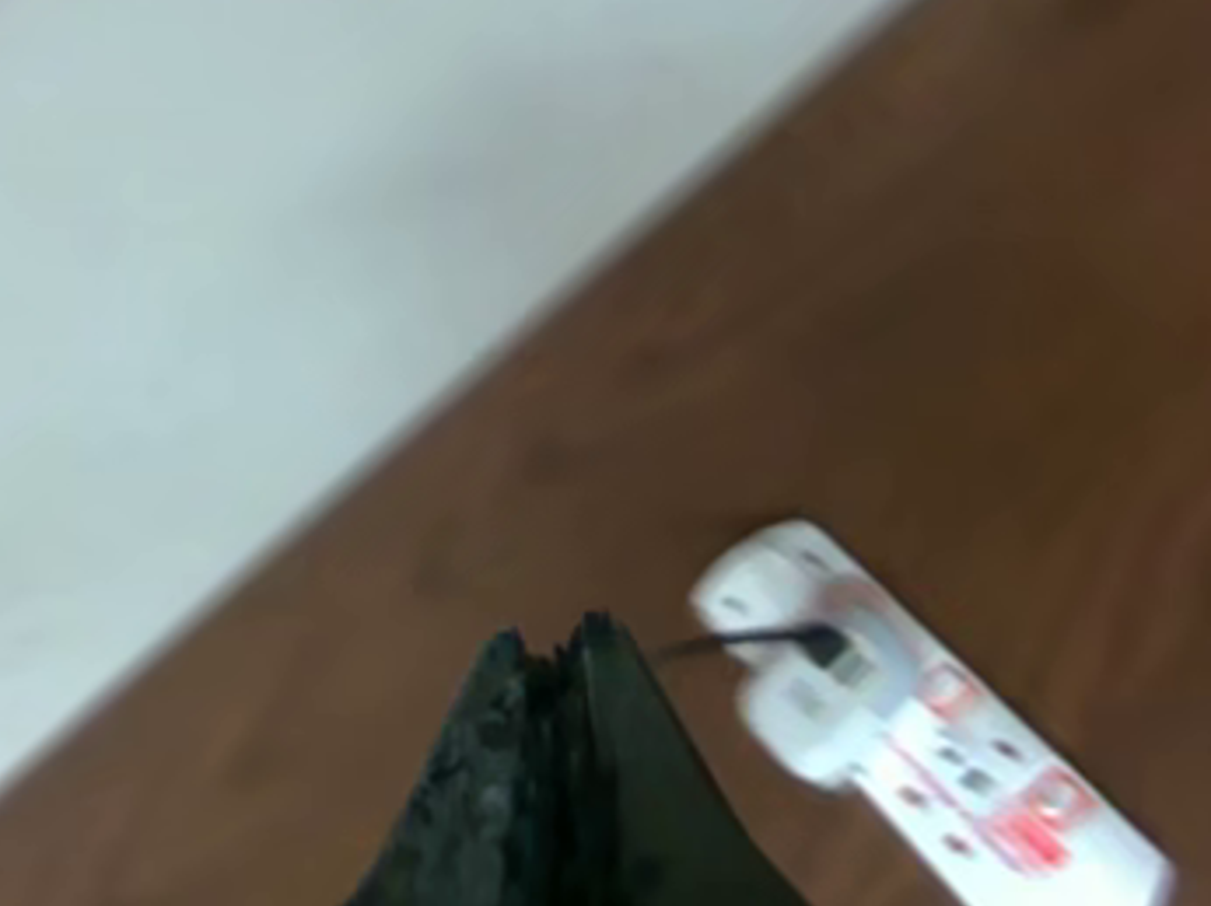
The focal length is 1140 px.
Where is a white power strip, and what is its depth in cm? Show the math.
Position in the image: (887, 722)
Edges: (879, 807), (990, 691)
Size in pixels = √((990 - 879)² + (807 - 691)²) = 161 px
Real size ≈ 6.5 cm
Distance = focal length × real size / size in pixels = 1140 × 6.5 / 161 = 46.0 cm
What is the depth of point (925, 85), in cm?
65.1
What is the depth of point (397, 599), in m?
0.63
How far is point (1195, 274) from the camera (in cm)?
53.0
